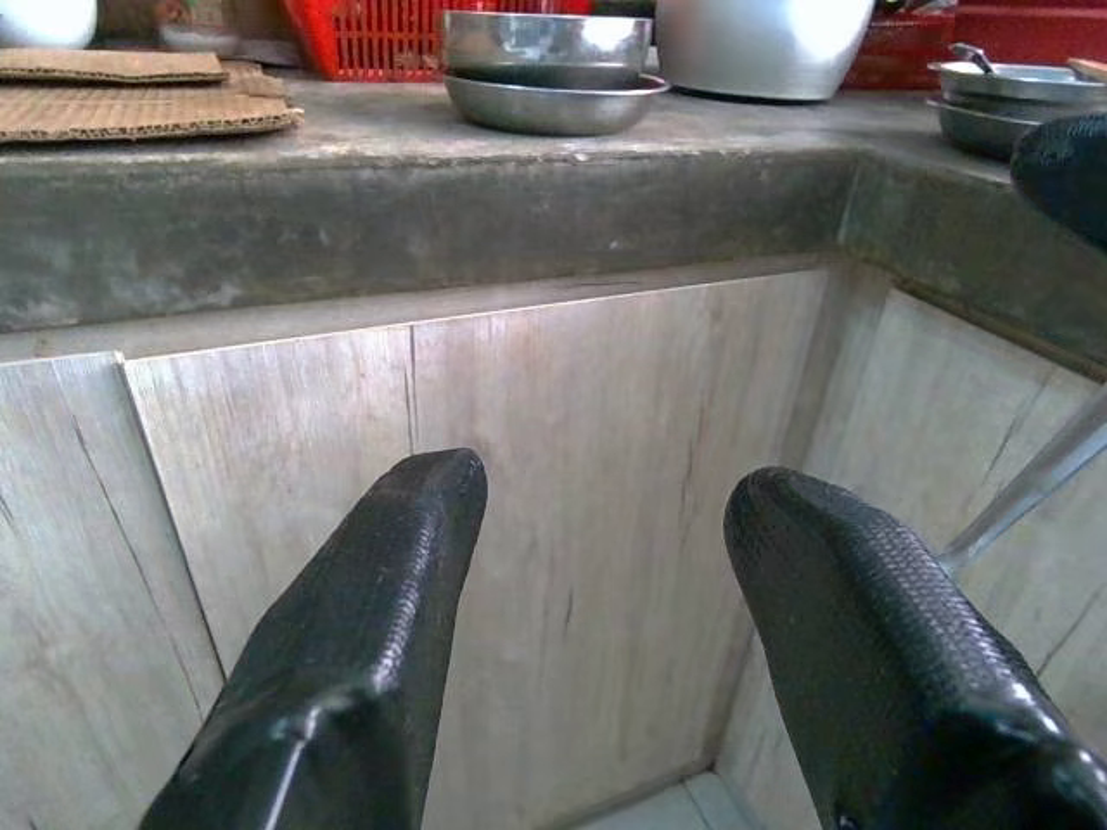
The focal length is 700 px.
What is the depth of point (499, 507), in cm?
52.0
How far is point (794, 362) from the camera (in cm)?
56.9
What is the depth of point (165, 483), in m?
0.405
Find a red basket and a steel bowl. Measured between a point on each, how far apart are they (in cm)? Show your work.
Red basket: at (377, 42), depth ~ 63.6 cm
Steel bowl: at (540, 111), depth ~ 42.8 cm
Offset across the image ~ 21.6 cm
Depth offset = 63.6 - 42.8 = 20.8 cm
Distance = sqrt(offset across the image**2 + depth offset**2) = sqrt(21.6**2 + 20.8**2) = 30.0 cm
